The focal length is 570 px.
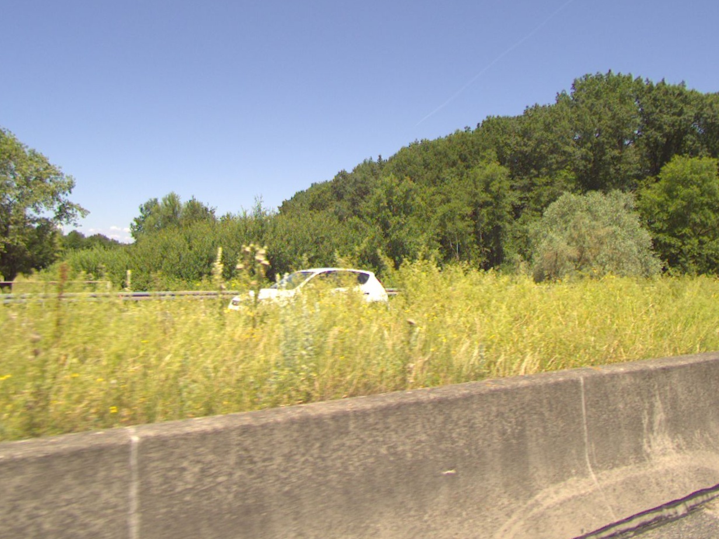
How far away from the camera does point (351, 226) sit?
46.8 meters

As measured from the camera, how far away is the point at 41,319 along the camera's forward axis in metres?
3.08

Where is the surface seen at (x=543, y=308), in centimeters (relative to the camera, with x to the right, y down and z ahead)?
(145, 29, 475)

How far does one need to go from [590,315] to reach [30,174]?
4860 centimetres

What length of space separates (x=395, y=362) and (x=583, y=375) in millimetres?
1179

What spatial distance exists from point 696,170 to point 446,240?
2745 cm

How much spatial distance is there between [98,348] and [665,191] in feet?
220

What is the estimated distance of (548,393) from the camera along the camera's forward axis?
129 inches

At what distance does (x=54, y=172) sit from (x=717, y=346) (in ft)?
152

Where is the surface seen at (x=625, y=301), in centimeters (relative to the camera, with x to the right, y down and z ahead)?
(261, 30, 591)

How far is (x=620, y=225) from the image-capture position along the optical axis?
180 feet

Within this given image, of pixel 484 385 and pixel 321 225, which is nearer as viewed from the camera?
pixel 484 385

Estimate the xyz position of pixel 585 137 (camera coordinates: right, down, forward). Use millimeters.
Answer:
(28489, -16148, 75216)

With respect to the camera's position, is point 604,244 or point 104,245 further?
point 604,244

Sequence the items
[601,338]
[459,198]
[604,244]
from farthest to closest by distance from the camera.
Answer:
1. [459,198]
2. [604,244]
3. [601,338]

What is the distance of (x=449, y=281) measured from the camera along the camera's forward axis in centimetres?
551

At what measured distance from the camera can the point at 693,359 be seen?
4198 millimetres

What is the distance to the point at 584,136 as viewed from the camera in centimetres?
7559

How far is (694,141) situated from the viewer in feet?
266

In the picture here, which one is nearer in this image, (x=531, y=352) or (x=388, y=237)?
(x=531, y=352)

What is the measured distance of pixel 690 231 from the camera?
62.9m

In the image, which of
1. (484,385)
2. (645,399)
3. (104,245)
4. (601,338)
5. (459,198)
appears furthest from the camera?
(459,198)

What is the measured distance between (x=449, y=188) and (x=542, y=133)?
14.3m
